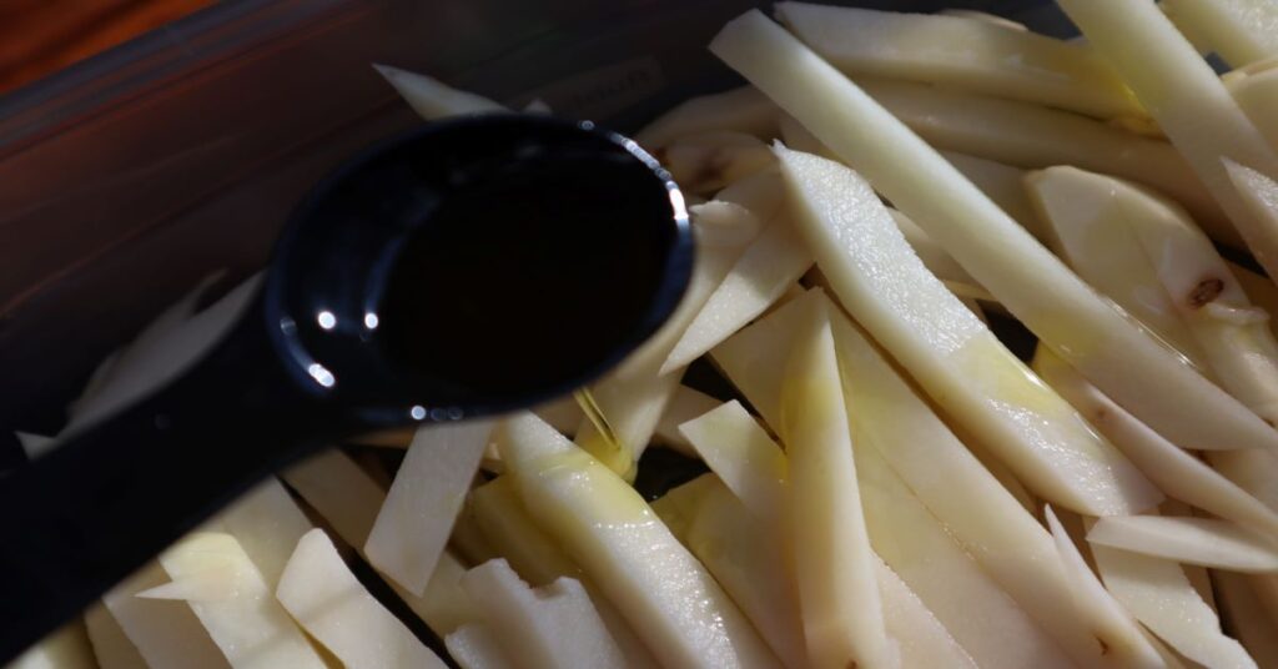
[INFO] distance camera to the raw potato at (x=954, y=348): 21.6 centimetres
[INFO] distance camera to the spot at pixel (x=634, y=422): 22.3 centimetres
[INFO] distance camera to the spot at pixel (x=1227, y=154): 23.0 centimetres
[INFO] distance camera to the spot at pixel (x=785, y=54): 23.5 centimetres
